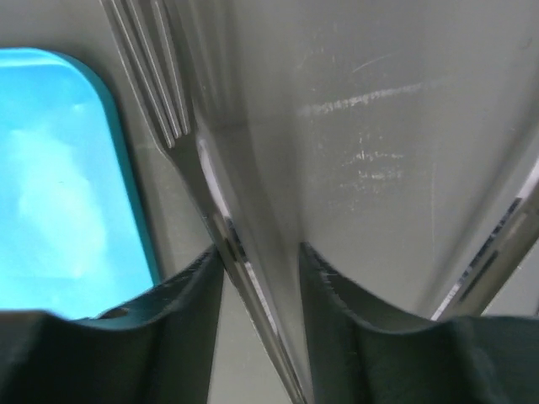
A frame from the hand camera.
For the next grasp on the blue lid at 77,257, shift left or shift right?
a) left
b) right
a
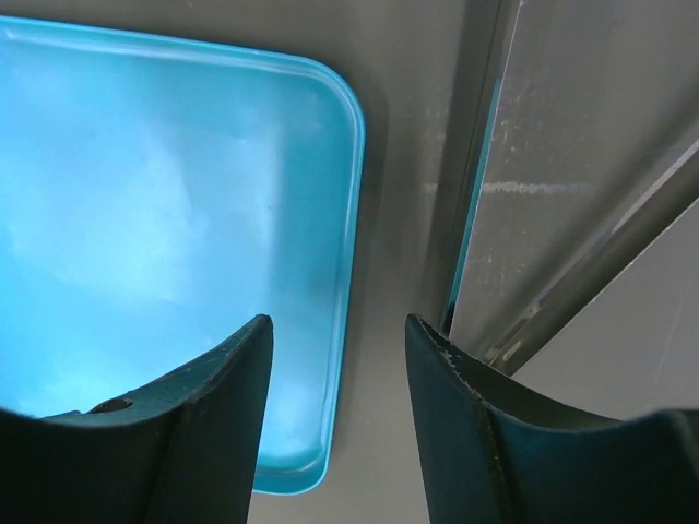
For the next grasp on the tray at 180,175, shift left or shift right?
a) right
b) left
b
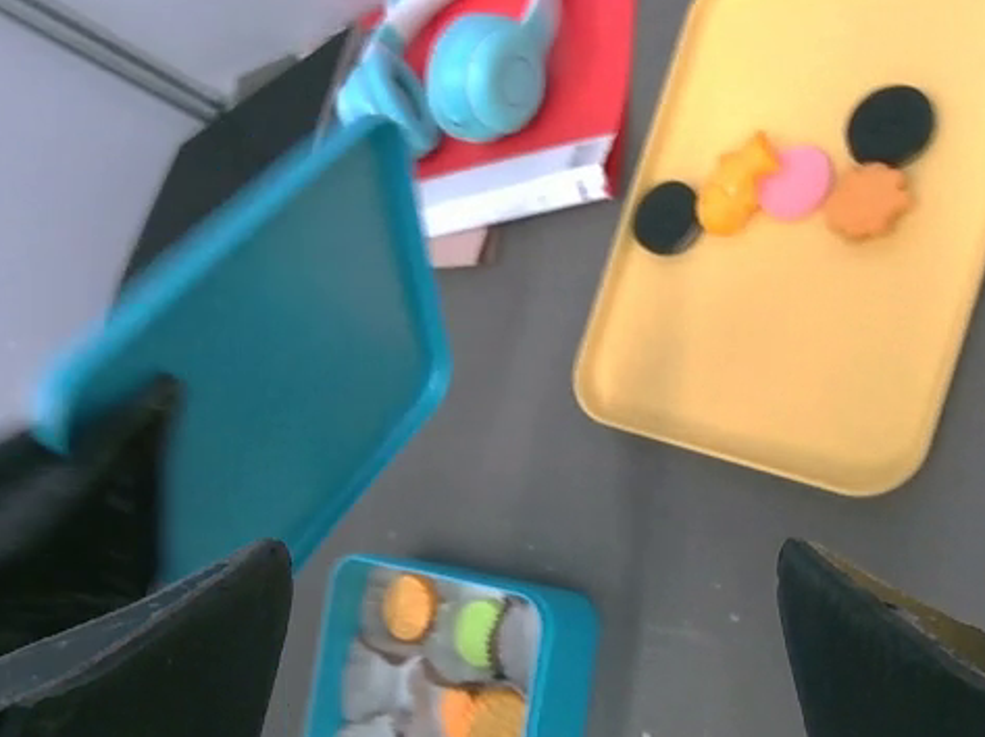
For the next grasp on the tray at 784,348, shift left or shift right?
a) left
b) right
b
